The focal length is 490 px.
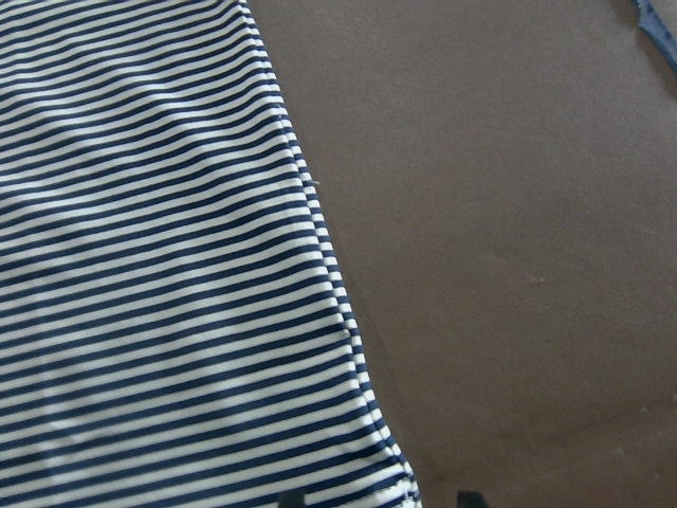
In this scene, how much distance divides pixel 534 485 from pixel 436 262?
8.2 cm

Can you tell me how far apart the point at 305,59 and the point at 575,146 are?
0.391ft

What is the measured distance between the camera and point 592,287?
17.8cm

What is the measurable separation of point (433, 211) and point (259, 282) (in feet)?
0.24

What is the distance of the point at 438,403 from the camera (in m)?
0.17

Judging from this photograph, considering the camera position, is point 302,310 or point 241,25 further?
point 241,25

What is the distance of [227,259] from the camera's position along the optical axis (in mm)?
192

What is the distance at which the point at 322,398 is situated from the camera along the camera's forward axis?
0.17m

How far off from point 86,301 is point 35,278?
0.081 ft

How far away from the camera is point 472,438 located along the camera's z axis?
0.17m

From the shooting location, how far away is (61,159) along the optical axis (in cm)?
21.2

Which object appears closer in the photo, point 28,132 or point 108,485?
point 108,485

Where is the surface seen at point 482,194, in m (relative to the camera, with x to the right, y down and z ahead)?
(0.056, -0.023, 0.191)

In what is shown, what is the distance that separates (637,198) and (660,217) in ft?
0.04

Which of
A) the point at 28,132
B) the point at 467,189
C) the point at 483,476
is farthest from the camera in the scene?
the point at 28,132

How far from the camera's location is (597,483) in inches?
6.30

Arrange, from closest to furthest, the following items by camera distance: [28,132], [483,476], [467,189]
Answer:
1. [483,476]
2. [467,189]
3. [28,132]

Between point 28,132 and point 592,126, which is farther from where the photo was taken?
point 28,132

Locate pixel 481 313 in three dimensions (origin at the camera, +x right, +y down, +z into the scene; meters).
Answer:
(0.052, 0.022, 0.179)

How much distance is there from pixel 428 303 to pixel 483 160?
0.06 m

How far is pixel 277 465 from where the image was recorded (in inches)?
6.66

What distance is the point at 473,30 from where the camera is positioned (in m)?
0.21

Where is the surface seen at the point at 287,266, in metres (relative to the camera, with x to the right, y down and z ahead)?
(-0.020, 0.005, 0.186)
